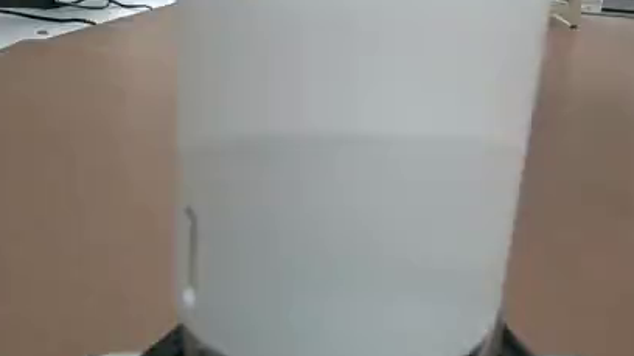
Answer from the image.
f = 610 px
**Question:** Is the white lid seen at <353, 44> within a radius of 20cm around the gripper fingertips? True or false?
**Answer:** true

